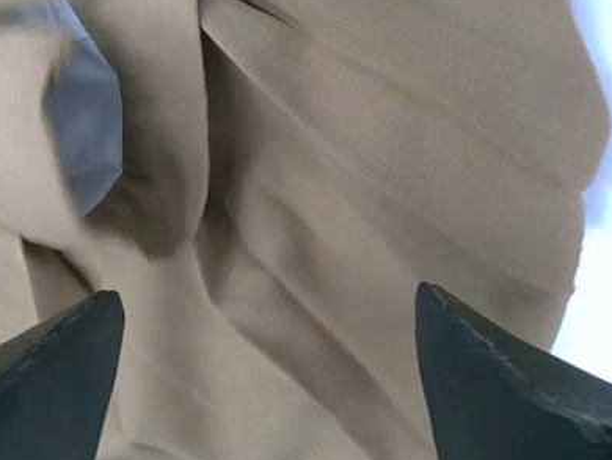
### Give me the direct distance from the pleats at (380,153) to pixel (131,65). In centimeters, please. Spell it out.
eight centimetres

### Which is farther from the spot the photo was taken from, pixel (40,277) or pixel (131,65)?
pixel (40,277)

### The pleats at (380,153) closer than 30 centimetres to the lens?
yes

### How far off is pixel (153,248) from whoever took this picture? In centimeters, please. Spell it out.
twenty-one centimetres

